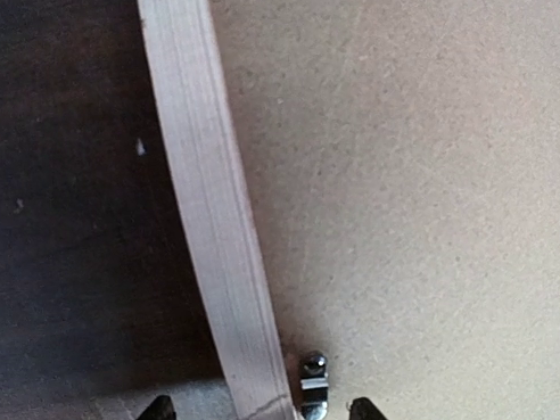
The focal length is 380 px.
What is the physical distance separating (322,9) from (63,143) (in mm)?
74

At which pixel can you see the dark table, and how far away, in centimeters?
(10, 162), 8.6 centimeters

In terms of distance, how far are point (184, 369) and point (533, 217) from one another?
0.120 meters

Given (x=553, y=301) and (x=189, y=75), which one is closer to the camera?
(x=189, y=75)

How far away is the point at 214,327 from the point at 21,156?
0.225ft

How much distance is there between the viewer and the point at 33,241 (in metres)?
0.090

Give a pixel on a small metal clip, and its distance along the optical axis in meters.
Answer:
[312,387], 0.102 meters

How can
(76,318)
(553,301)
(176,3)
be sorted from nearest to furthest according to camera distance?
1. (176,3)
2. (76,318)
3. (553,301)

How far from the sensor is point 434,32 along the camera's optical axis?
3.58 inches

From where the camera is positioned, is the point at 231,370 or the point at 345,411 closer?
the point at 231,370

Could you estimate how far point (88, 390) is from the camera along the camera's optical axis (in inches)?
3.95

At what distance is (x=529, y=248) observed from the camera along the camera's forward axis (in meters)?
0.110

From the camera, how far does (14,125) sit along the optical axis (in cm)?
8.4

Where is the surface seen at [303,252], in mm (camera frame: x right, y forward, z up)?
(6, 94, -10)

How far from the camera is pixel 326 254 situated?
0.096 m

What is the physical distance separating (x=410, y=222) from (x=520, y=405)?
10.7 centimetres

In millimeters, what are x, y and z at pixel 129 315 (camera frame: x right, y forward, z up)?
(-42, 99, -30)

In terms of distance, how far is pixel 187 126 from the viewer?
75mm

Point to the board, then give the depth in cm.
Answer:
(431, 162), 9.7 cm

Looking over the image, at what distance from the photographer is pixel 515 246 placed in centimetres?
10.8
